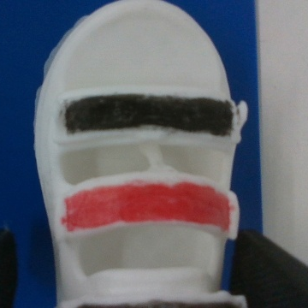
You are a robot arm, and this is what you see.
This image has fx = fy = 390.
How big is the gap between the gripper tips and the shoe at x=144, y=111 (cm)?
Around 4.8 centimeters

